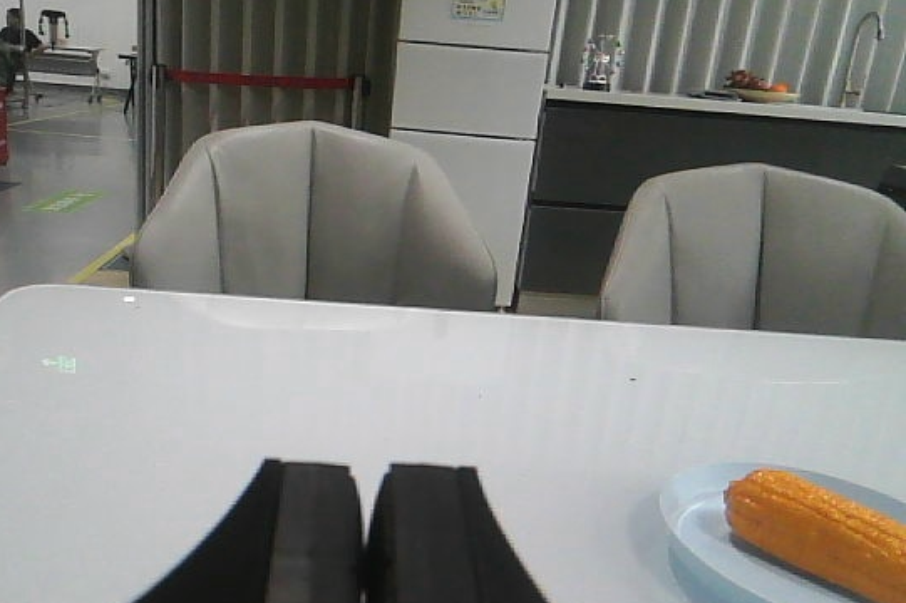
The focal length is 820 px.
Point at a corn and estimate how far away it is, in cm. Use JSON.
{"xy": [808, 525], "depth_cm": 46.9}
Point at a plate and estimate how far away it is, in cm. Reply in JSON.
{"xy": [784, 600], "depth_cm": 45.1}
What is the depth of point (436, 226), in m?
1.121
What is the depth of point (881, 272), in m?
1.052
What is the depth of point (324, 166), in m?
1.167
